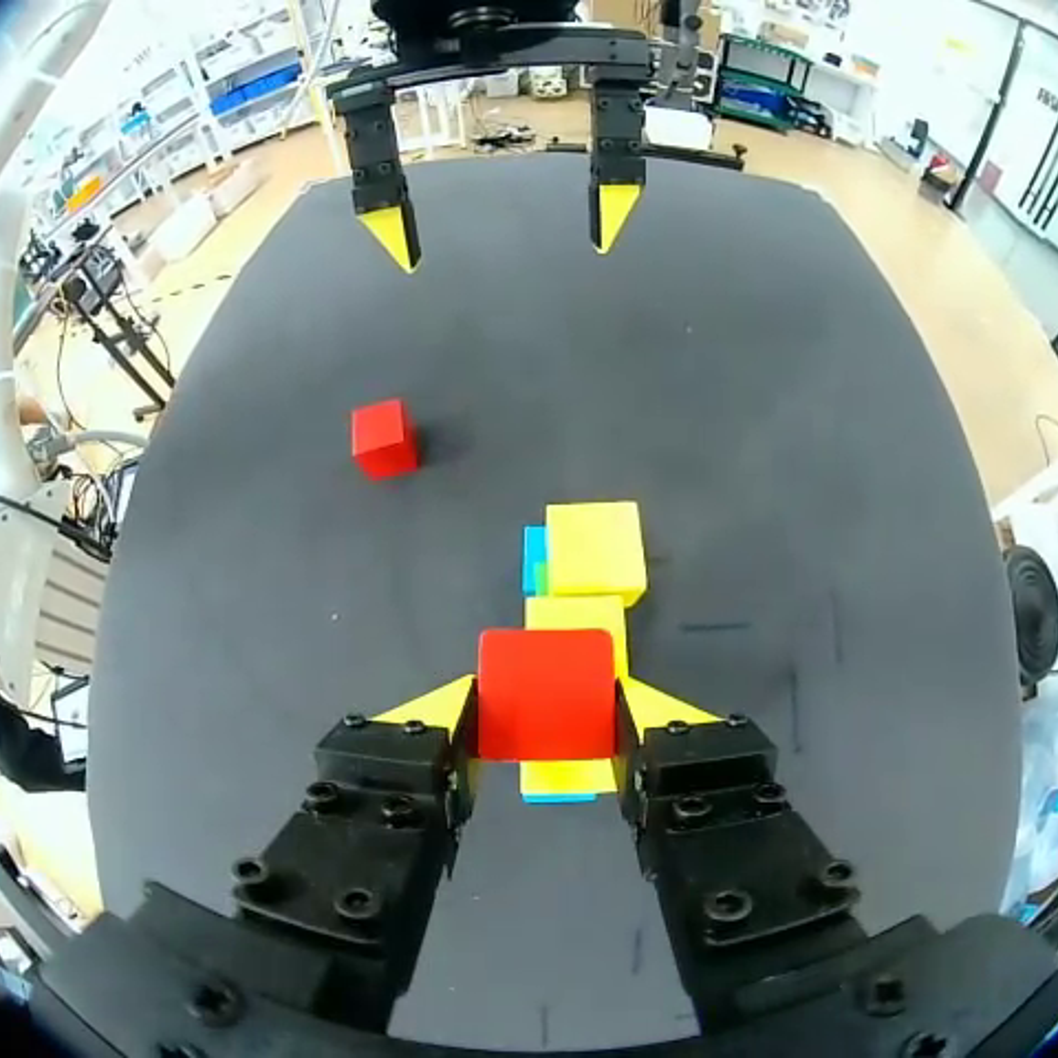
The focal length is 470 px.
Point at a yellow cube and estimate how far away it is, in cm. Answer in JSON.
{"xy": [596, 538], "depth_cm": 14.5}
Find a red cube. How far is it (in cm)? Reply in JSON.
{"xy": [384, 439], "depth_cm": 23.1}
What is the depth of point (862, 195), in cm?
195.6
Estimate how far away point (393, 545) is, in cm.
23.7
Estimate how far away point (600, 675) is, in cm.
10.4
